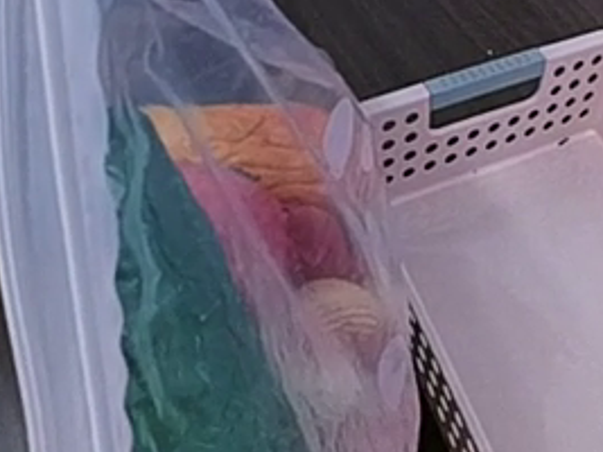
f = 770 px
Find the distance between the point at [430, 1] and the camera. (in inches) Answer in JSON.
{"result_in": 23.5}

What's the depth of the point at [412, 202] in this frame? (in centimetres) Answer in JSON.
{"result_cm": 48.2}

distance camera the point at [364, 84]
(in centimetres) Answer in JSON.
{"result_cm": 54.5}

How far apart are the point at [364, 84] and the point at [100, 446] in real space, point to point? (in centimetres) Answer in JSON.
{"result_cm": 47.3}

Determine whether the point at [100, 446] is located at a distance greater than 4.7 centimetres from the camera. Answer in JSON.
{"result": true}

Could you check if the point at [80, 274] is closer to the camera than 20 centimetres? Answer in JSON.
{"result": true}

